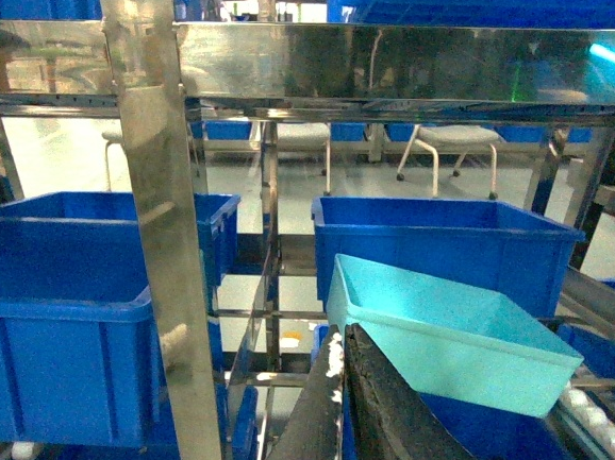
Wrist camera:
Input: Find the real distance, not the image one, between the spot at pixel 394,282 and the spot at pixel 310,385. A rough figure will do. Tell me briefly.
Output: approx 691 mm
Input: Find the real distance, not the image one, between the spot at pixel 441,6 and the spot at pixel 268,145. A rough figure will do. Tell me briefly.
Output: approx 776 mm
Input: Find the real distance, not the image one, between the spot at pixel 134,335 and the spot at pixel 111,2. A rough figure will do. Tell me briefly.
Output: approx 294 mm
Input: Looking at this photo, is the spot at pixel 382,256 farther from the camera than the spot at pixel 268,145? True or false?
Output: False.
